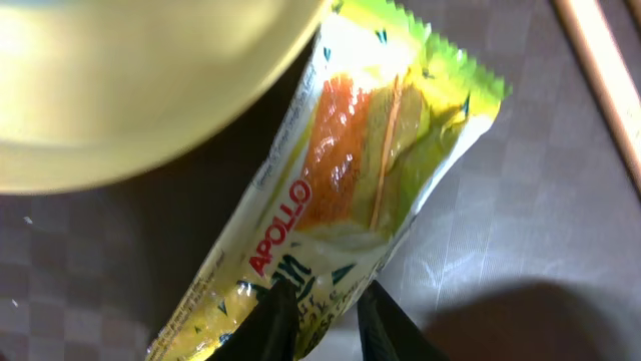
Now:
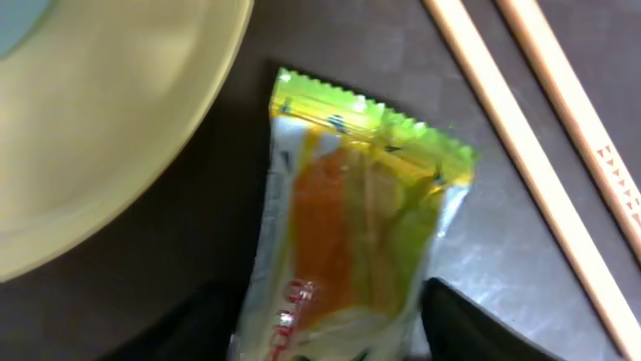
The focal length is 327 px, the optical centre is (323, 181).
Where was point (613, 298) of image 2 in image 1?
out of view
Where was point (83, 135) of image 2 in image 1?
[188, 56]
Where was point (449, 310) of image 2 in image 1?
on the gripper
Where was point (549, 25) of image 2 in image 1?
out of view
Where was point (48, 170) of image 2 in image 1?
[156, 88]
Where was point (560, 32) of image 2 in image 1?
out of view
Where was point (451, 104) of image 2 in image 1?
[538, 40]
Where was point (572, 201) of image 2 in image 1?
out of view
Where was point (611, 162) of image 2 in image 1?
out of view
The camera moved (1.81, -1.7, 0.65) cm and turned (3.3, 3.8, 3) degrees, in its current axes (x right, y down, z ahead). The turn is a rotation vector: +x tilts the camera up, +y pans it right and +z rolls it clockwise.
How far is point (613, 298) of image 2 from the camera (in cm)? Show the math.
Match in image 1: out of view, so can't triangulate
Depth ≈ 10.2 cm
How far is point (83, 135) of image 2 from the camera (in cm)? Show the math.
Match in image 1: (188, 56)
Lens distortion: small
Corrected for the turn = (188, 56) rotated by (-3.3, -3.8, -3) degrees = (159, 82)
Parallax in x = 159 - 83 = 76 px
Pixels from centre = 159 - 323 = -164 px
Depth = (focal length · move right - pixels from centre · move ahead) / parallax = (327 · 1.81 - (-164) · 0.65) / 76 = (591.87 - (-106.6)) / 76 = 698.47 / 76 = 9.2 cm
